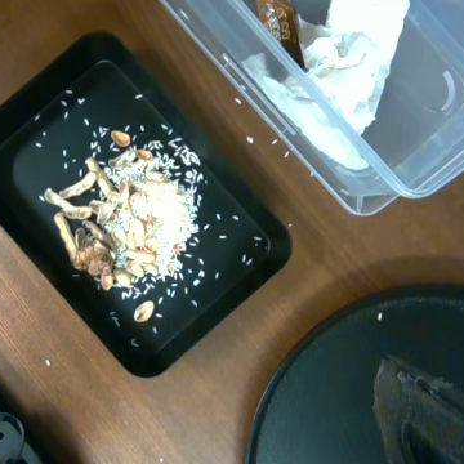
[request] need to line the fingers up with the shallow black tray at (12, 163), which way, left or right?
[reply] left
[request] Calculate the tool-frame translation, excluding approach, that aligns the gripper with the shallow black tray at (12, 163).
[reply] left by 15.8 cm, down by 4.5 cm
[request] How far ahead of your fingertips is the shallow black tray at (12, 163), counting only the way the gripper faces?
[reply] roughly 32.3 cm
